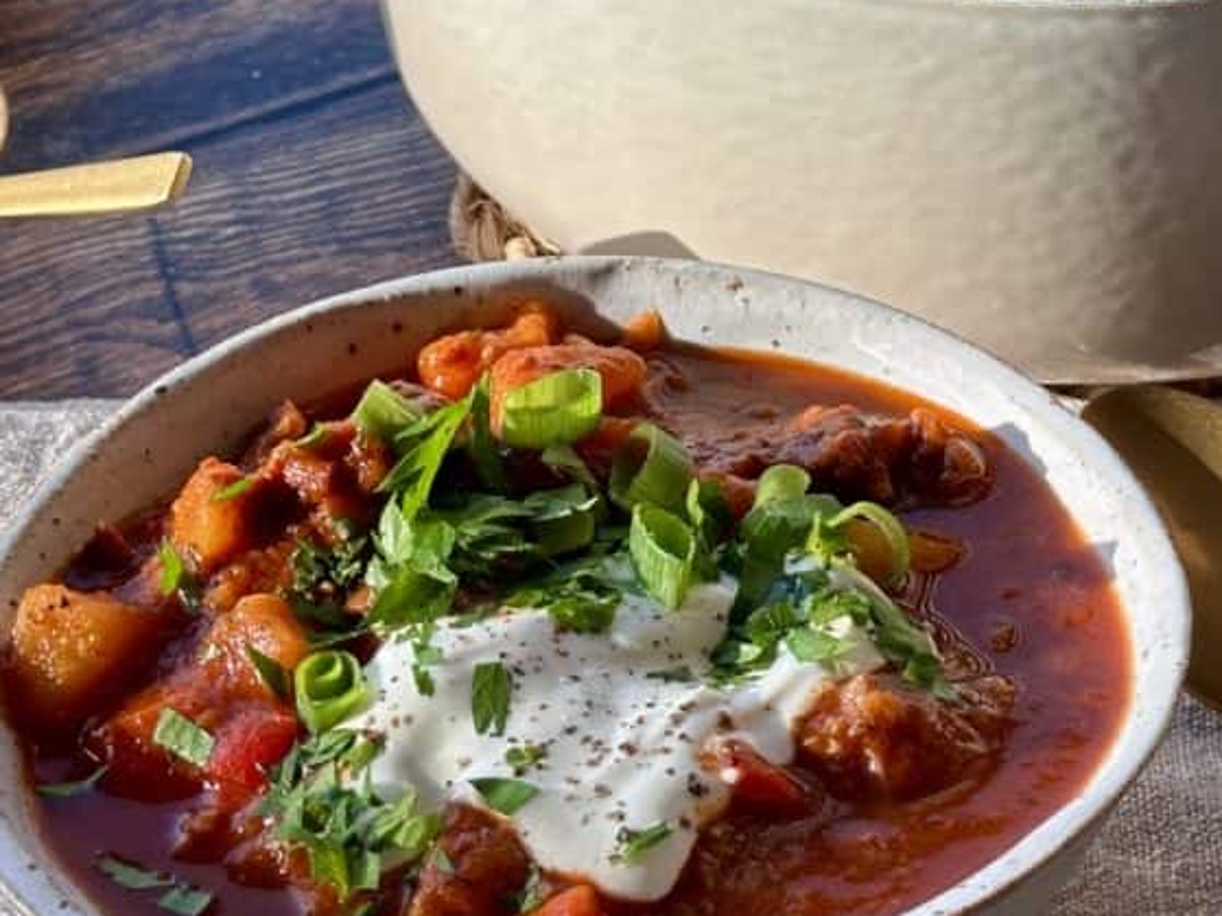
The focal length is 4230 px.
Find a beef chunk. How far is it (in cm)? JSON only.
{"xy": [866, 455], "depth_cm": 58.2}
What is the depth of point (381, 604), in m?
0.551
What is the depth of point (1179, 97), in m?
0.625
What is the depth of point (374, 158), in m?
0.784
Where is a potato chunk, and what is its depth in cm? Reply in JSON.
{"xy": [75, 652], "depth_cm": 55.4}
